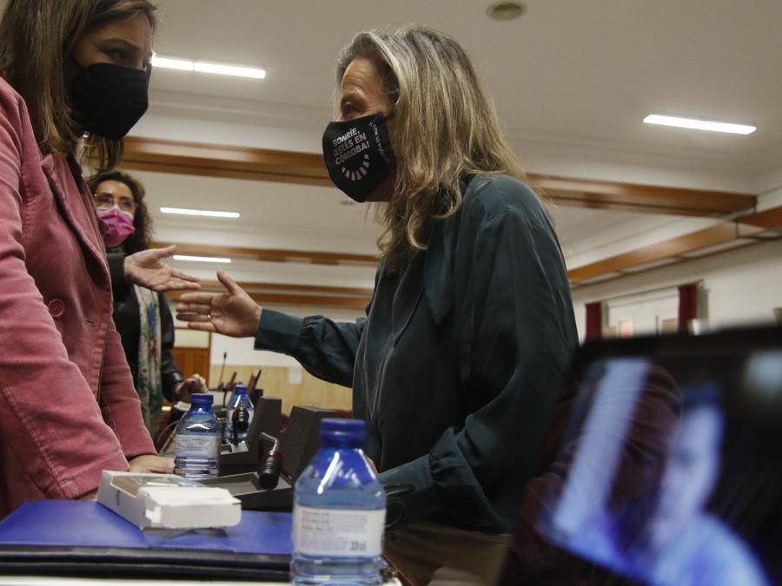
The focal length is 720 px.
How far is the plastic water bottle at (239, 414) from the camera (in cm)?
254.2
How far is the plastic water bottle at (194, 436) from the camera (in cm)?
168.6
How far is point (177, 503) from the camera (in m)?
0.625
